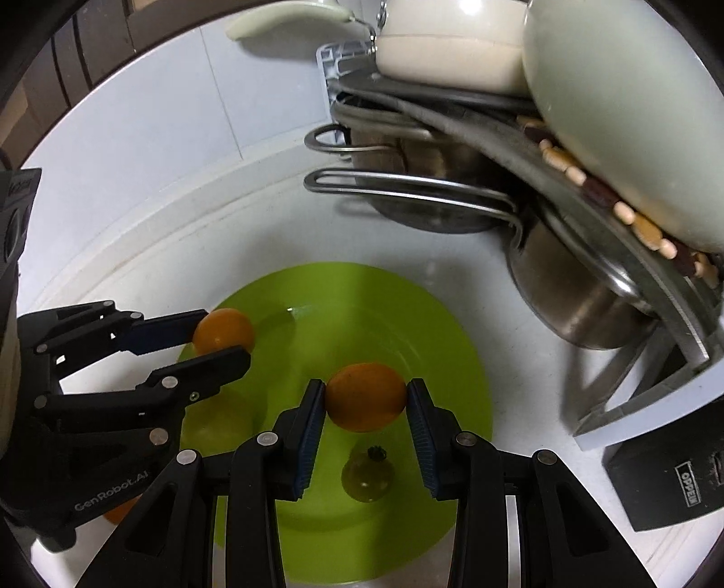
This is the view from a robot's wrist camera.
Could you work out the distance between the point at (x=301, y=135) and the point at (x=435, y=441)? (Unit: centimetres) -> 36.5 cm
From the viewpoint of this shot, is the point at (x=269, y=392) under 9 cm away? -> No
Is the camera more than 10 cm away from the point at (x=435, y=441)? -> No
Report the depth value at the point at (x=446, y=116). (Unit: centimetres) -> 12.6 cm
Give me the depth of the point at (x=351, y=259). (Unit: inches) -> 9.5 in
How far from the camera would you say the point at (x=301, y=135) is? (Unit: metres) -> 0.303 m
